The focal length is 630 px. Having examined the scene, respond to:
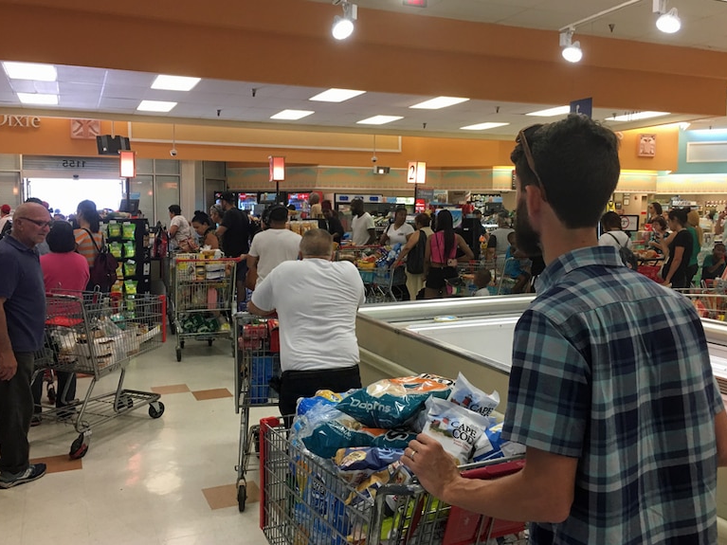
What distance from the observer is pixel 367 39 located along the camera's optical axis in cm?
743

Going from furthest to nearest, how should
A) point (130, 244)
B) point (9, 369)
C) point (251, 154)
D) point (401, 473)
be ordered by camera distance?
point (251, 154), point (130, 244), point (9, 369), point (401, 473)

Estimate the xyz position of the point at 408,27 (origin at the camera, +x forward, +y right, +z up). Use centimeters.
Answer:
(759, 54, 294)

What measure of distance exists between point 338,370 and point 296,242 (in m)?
3.07

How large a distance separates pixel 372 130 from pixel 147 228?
243 inches

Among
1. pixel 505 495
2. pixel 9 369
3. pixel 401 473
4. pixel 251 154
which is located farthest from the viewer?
pixel 251 154

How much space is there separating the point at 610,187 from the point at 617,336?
269mm

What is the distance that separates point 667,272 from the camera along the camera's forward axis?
8.21 meters

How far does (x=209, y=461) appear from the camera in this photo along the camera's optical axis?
168 inches

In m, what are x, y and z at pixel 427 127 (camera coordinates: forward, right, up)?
(13.66, 1.38, 3.14)

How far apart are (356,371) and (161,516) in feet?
4.62

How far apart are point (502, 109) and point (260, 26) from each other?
16.7ft

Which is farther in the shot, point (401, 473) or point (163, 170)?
point (163, 170)

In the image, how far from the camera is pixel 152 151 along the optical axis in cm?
1534

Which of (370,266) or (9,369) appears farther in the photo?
(370,266)

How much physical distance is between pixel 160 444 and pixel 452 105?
7684 mm

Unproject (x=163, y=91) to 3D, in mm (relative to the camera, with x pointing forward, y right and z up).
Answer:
(9109, -2880, 2607)

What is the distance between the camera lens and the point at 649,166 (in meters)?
16.9

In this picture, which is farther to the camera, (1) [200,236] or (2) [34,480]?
(1) [200,236]

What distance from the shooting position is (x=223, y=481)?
13.0ft

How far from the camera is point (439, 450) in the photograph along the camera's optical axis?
119cm

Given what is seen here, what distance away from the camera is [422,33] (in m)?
7.63

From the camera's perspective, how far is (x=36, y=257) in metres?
4.00
